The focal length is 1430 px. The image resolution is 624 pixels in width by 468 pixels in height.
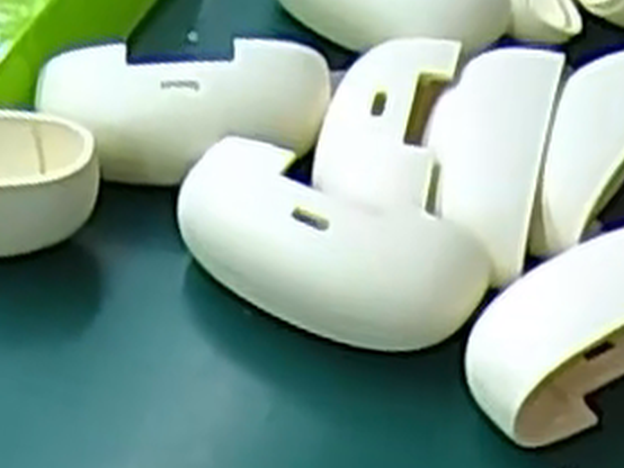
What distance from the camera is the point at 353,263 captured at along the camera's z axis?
29.8cm

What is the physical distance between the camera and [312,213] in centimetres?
30.1

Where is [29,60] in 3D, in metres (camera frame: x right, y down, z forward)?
(-0.067, -0.041, 0.337)

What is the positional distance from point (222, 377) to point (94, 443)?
0.031 meters

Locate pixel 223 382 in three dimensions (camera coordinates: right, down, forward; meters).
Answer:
(-0.019, 0.032, 0.305)

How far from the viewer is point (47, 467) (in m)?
0.289

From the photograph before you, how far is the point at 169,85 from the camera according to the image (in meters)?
0.328

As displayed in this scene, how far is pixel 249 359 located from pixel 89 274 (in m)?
0.047

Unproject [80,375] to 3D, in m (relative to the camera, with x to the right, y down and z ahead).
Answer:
(-0.050, 0.031, 0.309)

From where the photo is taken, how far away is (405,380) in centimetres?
29.9

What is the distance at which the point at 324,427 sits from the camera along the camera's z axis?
0.967ft

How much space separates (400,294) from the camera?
0.297m

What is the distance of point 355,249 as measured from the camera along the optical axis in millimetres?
298

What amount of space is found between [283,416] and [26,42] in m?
0.111

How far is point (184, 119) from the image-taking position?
1.083 ft
